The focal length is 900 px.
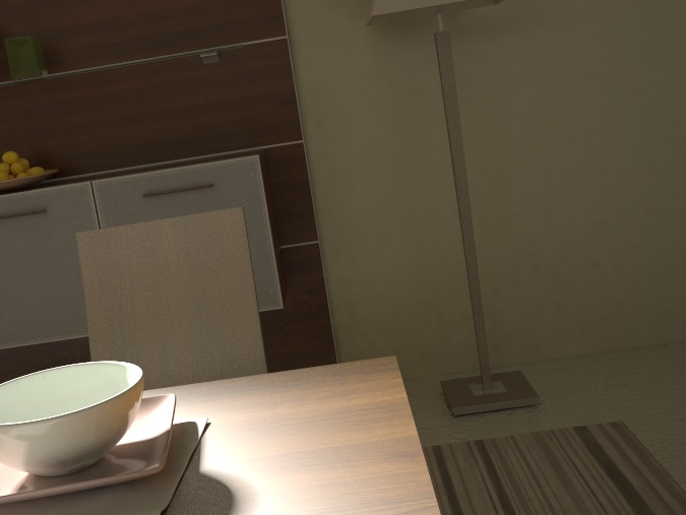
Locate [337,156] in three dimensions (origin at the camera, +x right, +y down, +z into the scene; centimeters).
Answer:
(-2, -40, 358)

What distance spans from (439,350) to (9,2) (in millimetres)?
2199

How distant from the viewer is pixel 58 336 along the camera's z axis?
329cm

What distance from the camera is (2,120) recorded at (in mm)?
3477

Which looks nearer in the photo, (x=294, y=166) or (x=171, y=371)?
(x=171, y=371)

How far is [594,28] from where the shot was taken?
3515 mm

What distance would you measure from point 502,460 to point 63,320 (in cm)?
163

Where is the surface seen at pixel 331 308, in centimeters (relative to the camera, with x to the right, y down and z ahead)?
(-5, 21, 369)

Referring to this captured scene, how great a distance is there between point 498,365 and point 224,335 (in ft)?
6.98

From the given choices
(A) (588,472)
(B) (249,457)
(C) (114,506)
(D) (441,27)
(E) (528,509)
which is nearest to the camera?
(C) (114,506)

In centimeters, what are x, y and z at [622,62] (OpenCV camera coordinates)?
(108, -75, 354)

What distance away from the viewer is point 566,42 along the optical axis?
3.52 metres

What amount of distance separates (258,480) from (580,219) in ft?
9.24

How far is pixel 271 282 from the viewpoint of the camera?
328 cm

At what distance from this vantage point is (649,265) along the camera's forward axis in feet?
12.1

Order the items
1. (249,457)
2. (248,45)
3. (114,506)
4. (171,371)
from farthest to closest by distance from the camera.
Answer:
1. (248,45)
2. (171,371)
3. (249,457)
4. (114,506)

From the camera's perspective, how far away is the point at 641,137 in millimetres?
3598

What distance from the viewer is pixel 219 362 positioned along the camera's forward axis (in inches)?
72.0

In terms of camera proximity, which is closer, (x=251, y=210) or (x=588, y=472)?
(x=588, y=472)

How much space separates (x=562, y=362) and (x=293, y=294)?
1123 millimetres

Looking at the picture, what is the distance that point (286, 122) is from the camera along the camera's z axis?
3.51 m

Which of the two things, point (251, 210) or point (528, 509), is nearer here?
point (528, 509)

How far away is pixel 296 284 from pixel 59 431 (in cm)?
259
